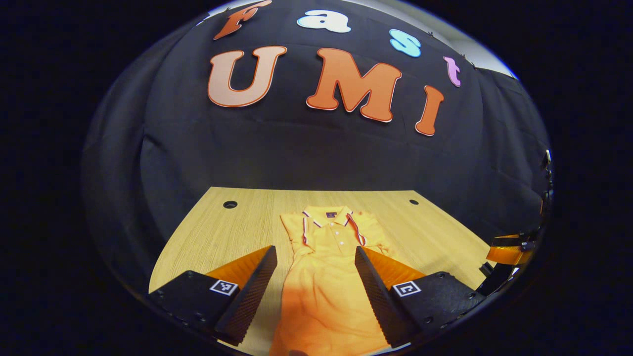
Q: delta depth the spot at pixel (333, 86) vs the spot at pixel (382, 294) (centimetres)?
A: 41.1
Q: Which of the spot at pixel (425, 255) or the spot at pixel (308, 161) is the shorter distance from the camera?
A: spot at pixel (425, 255)
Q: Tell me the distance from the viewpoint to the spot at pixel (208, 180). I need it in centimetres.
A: 58.2
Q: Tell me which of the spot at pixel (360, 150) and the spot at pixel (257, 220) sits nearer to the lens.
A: spot at pixel (257, 220)
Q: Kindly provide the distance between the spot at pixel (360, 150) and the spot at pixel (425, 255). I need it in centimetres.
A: 52.8
